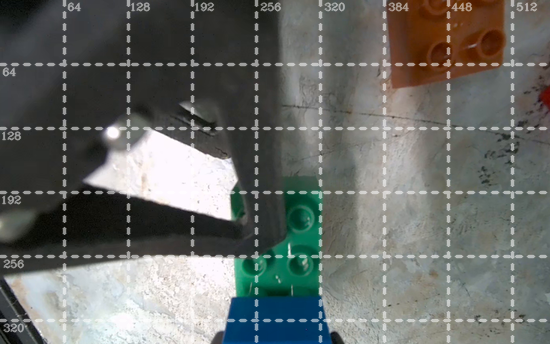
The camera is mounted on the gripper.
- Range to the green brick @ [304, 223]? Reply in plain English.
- 8.9cm from the camera.
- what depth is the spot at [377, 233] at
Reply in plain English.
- Its depth is about 13.5cm.
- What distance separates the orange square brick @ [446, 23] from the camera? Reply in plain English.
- It's about 9.8cm away.
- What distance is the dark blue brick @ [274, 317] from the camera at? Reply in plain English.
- About 8.1cm from the camera.
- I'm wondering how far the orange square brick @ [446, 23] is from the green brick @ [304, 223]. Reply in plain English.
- It's about 8.1cm.
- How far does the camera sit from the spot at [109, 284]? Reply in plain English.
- Estimated at 14.3cm.
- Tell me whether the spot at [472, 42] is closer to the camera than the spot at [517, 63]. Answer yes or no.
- Yes.
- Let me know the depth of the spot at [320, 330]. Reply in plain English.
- 7.7cm, roughly.
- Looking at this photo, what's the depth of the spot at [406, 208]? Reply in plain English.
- Its depth is about 13.2cm.
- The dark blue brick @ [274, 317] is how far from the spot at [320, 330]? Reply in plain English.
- About 1.4cm apart.
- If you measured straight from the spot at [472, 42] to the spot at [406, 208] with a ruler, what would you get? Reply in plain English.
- The distance is about 6.8cm.
